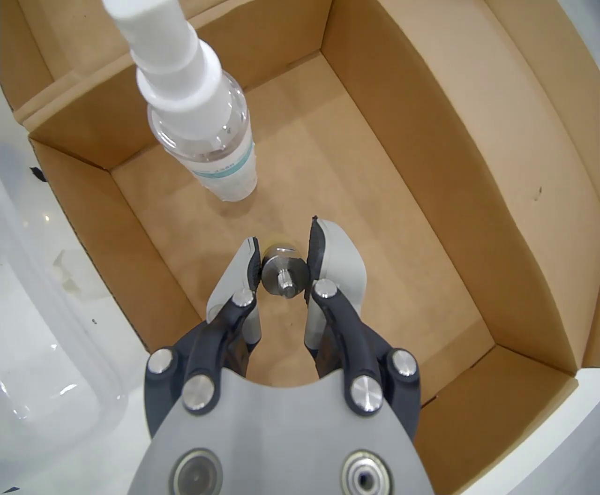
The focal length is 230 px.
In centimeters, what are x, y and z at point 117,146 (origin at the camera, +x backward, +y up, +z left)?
(-15.4, 6.6, 12.5)

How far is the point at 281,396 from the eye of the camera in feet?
0.19

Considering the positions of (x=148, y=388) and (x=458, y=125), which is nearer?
(x=148, y=388)

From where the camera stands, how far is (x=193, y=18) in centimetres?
11.5

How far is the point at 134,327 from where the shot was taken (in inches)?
4.24

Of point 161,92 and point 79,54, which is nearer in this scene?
point 161,92

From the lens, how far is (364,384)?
0.188 ft

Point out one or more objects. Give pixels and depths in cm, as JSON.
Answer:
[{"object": "bottle", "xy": [206, 139], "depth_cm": 8.5}]

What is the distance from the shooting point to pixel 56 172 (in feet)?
0.38

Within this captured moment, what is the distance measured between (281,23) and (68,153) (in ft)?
0.53

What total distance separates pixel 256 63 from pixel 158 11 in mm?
141

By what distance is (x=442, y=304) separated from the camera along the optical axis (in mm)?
190

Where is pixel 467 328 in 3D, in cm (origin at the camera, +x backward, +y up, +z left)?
(-19.2, -8.1, -15.4)

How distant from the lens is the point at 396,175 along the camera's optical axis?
18.8 cm

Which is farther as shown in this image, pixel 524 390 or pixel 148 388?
pixel 524 390

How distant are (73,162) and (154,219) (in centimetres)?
5.9

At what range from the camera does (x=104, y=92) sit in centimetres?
11.7

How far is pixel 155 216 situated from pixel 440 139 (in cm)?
21.1
